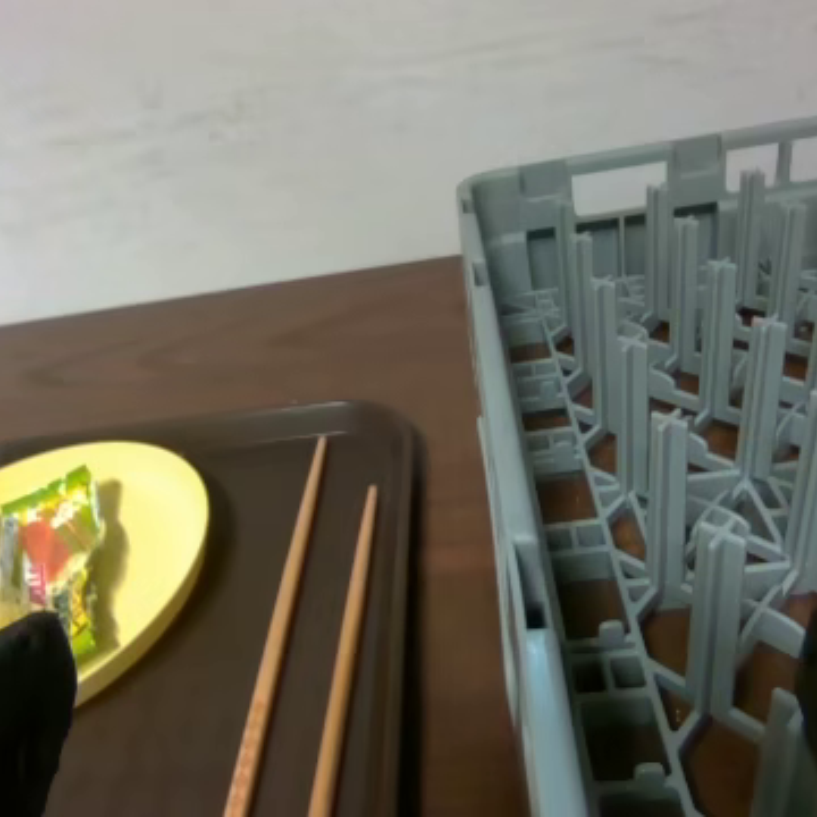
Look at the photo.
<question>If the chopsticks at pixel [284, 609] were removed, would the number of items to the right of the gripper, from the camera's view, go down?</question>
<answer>no</answer>
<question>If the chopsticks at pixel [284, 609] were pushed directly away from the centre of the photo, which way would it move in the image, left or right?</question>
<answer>left</answer>
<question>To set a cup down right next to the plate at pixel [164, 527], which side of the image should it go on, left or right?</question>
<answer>left</answer>
